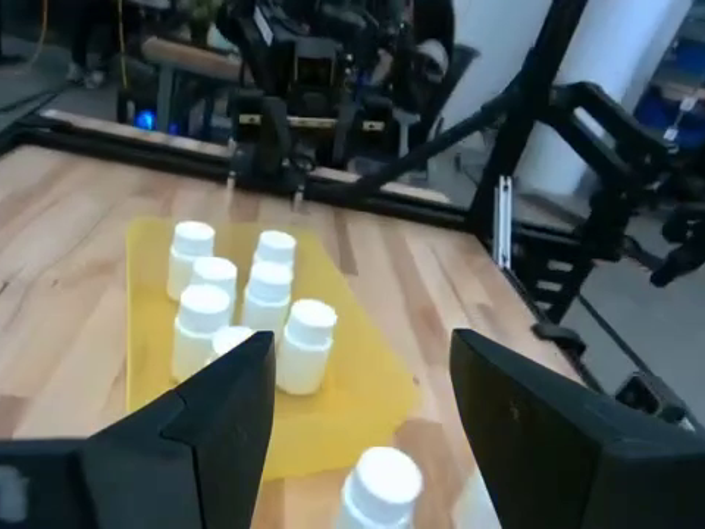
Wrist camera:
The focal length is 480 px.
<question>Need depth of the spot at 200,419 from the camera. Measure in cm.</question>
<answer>That's 6.4 centimetres.</answer>
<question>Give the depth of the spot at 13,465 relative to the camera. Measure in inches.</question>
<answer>I'd estimate 1.3 inches.</answer>
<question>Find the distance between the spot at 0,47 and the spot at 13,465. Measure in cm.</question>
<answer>~456.3 centimetres</answer>
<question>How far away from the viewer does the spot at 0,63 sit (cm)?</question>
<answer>341.8 centimetres.</answer>
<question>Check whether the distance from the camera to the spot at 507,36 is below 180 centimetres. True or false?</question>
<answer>False.</answer>
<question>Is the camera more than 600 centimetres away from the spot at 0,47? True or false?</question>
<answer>False.</answer>
